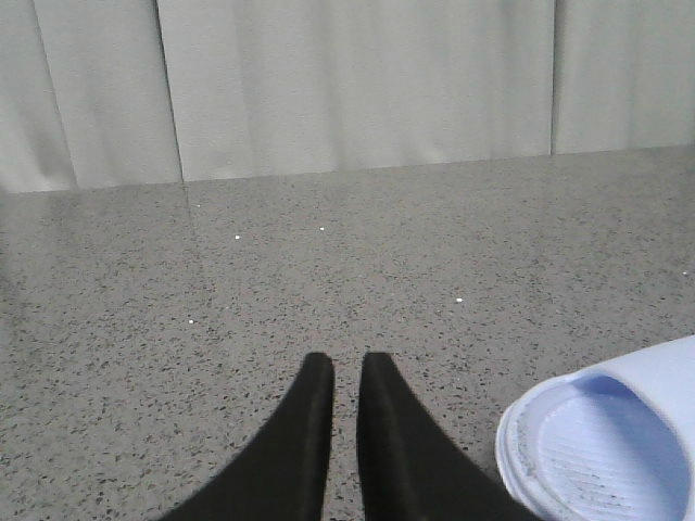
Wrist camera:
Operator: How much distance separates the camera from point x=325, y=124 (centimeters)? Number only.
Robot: 60.2
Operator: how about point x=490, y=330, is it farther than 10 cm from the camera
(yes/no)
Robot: Yes
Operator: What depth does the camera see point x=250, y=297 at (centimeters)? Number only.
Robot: 34.7
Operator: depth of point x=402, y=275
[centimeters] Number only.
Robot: 36.5
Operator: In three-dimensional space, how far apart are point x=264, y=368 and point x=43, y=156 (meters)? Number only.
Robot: 0.452
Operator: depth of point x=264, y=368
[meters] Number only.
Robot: 0.276
